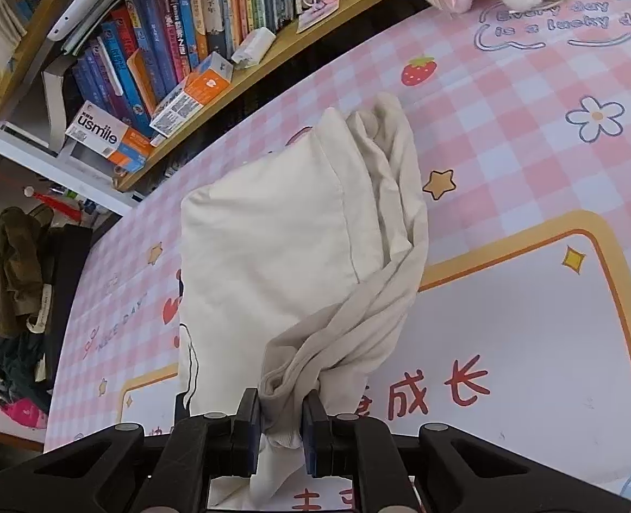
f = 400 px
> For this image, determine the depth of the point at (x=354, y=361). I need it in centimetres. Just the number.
16.3
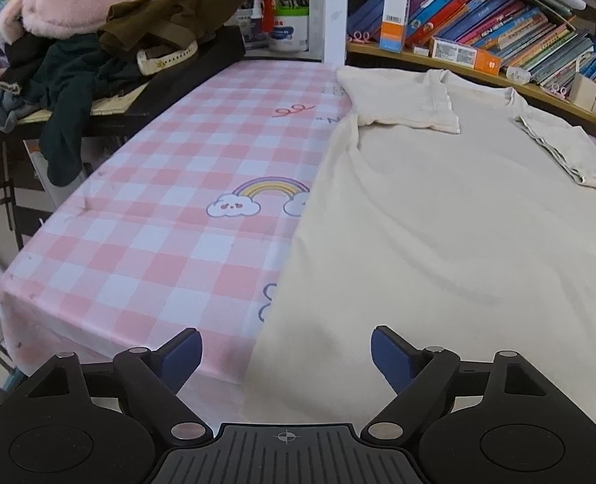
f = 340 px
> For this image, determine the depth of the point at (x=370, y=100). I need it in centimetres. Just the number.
41.6
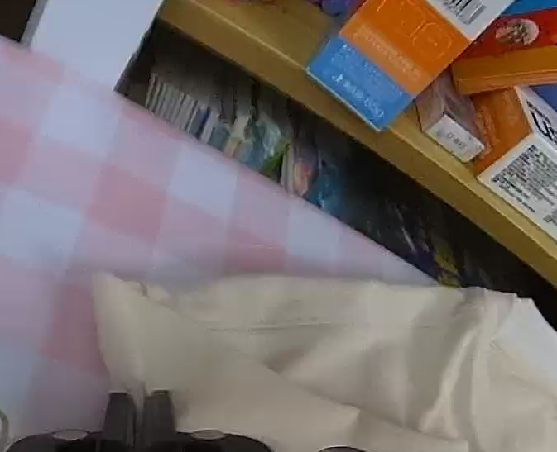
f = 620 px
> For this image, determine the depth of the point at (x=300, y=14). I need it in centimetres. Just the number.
27.5
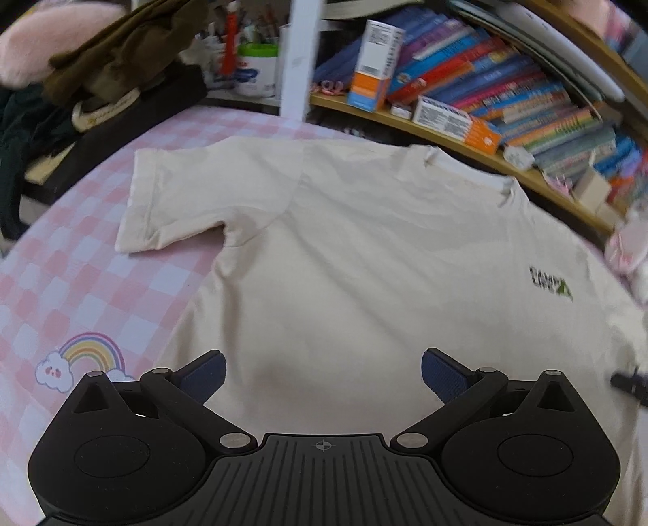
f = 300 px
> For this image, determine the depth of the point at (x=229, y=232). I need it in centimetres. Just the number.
21.1
